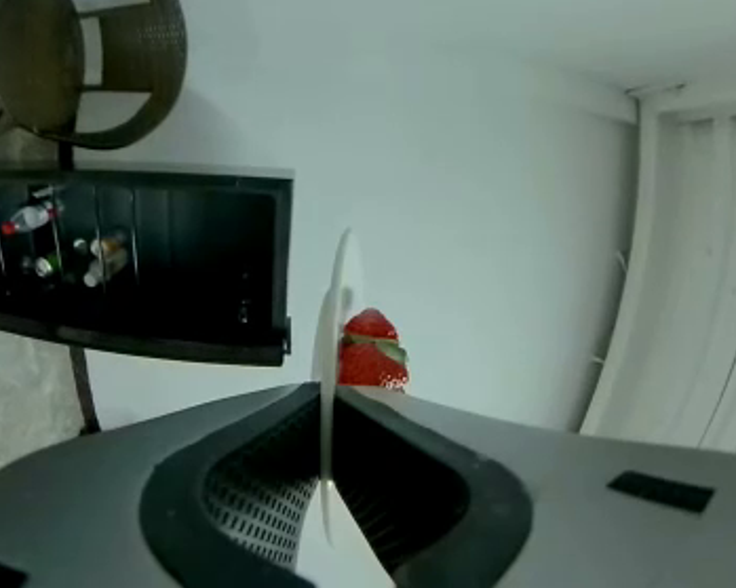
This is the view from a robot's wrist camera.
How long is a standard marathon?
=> About 42.2 kilometres
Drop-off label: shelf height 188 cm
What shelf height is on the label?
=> The shelf height on the label is 188 cm.
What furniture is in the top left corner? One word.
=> Chair
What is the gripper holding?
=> The gripper is holding a thin white plate by its edge.
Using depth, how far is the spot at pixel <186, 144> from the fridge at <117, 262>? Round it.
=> 48 centimetres
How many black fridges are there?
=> There is one black fridge.
